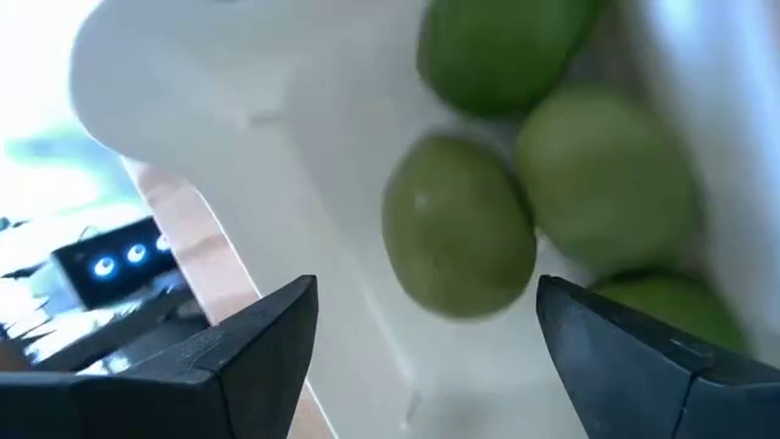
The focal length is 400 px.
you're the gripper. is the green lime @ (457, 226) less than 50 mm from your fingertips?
Yes
